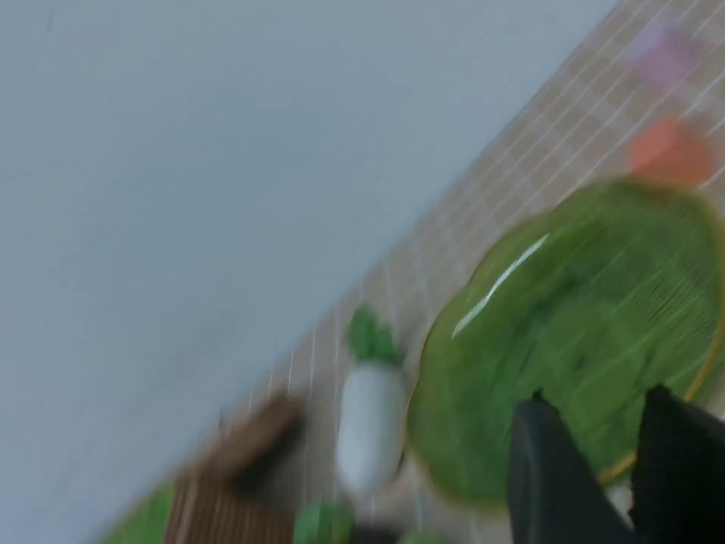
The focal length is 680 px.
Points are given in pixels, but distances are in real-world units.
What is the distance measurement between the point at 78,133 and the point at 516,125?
450mm

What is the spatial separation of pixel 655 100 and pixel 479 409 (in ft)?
0.873

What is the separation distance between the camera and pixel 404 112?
76.3cm

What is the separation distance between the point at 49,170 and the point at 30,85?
89mm

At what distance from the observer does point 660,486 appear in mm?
107

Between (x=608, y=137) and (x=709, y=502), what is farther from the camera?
(x=608, y=137)

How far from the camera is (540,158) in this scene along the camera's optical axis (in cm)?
63.7

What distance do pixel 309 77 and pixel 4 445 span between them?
2.025 ft

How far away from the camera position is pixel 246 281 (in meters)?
0.847

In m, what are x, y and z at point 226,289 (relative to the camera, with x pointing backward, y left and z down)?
(-0.848, 0.169, 0.022)

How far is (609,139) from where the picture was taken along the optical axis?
552 mm

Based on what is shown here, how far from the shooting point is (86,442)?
0.914m

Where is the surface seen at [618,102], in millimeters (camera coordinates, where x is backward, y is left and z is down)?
(-574, -208, -138)

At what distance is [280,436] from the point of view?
2.370 feet

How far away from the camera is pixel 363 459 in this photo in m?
0.521

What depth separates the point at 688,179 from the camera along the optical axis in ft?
1.466

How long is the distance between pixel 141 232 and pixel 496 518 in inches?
20.35

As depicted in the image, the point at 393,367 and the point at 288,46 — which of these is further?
the point at 288,46

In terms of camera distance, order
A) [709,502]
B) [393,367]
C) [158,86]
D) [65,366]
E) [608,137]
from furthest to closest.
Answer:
[65,366] > [158,86] > [393,367] > [608,137] > [709,502]

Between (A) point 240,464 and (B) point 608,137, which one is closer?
(B) point 608,137

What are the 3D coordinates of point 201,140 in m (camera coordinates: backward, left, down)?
(-0.740, 0.175, -0.143)

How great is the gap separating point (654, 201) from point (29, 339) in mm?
707

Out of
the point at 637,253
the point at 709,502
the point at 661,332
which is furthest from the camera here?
the point at 637,253
